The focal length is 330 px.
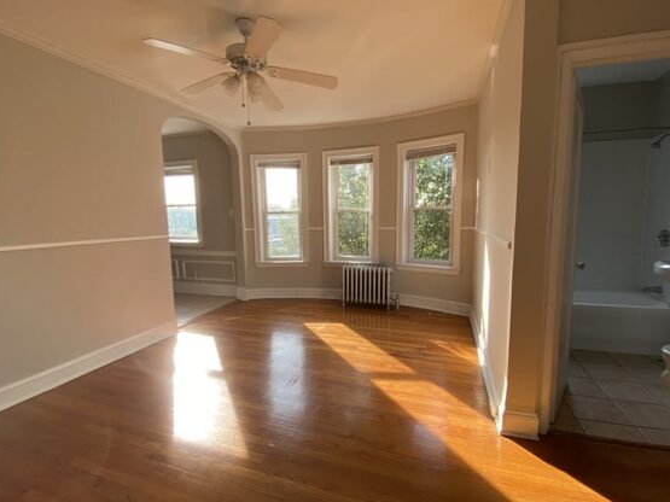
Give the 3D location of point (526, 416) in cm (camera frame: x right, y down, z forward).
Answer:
(107, 93, 186)

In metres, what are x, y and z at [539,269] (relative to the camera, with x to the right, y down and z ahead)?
(1.08, 0.10, 1.77)

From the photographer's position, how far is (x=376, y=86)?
10.7 ft

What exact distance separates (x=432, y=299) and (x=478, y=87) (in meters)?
2.50

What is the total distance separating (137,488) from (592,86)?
5223mm

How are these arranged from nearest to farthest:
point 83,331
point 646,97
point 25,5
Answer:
point 25,5 → point 83,331 → point 646,97

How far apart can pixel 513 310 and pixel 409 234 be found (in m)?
2.70

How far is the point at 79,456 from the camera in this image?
1747mm

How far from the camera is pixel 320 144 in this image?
4720 mm

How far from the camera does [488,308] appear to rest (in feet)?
8.72

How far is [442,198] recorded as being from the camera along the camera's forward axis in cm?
420

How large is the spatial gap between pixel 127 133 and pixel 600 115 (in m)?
4.90

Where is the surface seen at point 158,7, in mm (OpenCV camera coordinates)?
(-1078, -1485, 1985)

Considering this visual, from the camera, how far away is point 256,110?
398 cm

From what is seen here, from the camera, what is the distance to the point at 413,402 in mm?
2221

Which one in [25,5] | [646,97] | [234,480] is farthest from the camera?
[646,97]

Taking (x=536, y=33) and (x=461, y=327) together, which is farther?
(x=461, y=327)

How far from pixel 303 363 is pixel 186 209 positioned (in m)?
3.74

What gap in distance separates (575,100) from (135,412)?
3.21 metres

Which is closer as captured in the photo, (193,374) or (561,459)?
(561,459)

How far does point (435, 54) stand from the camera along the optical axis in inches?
103

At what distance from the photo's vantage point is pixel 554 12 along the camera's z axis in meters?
1.61

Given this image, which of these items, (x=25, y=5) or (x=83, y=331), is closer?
(x=25, y=5)
